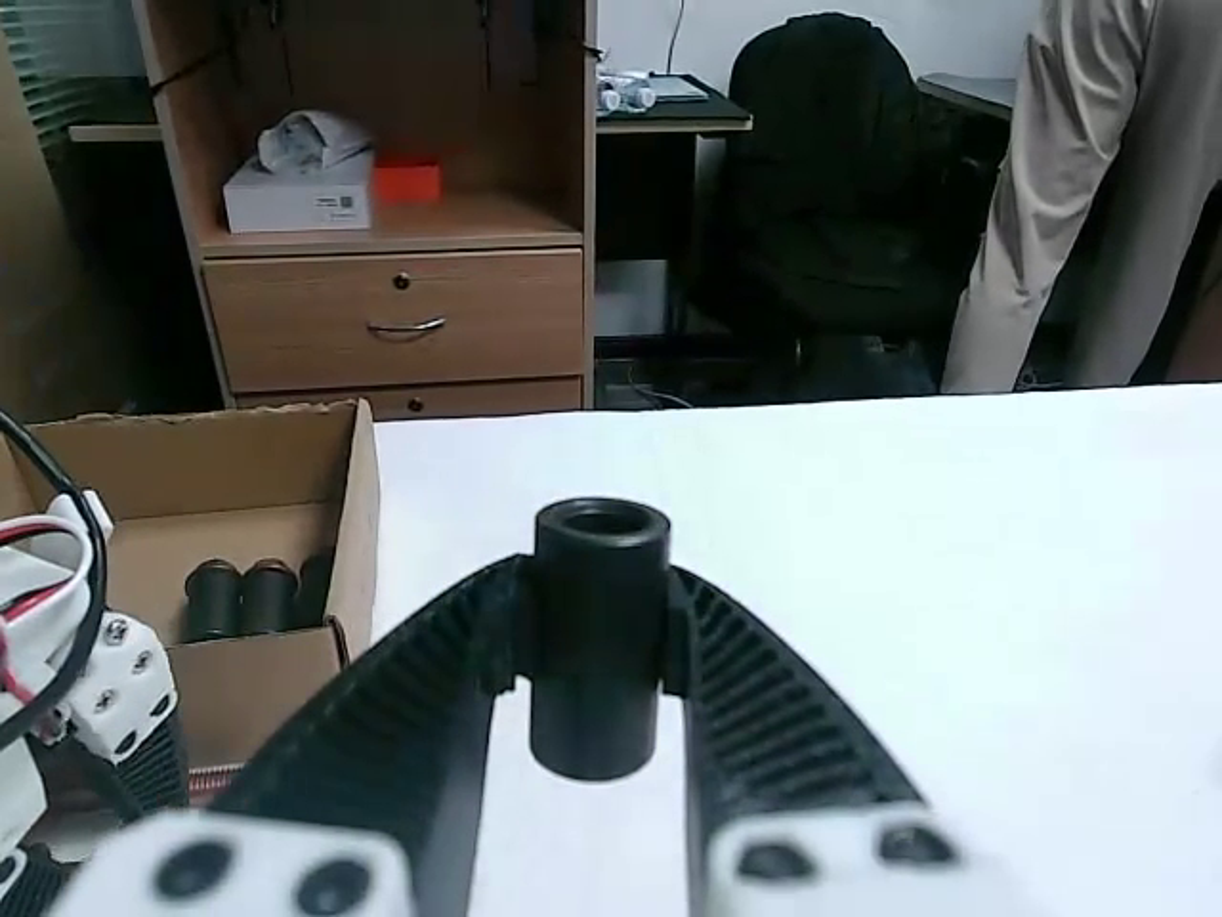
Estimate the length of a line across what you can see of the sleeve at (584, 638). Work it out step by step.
Real span ≈ 1.9 cm
Edge pixels: (540, 637), (666, 640)
Apparent span = √((666 - 540)² + (640 - 637)²) = 126 px
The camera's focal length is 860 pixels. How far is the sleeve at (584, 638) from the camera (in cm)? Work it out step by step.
Depth = focal length · real span / apparent span = 860 · 1.9 / 126 = 13.0 cm
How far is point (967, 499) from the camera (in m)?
0.373
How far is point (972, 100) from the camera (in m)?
1.337
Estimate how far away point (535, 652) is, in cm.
12.9
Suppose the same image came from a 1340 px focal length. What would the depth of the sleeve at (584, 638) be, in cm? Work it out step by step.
Depth = focal length · real span / apparent span = 1340 · 1.9 / 126 = 20.2 cm
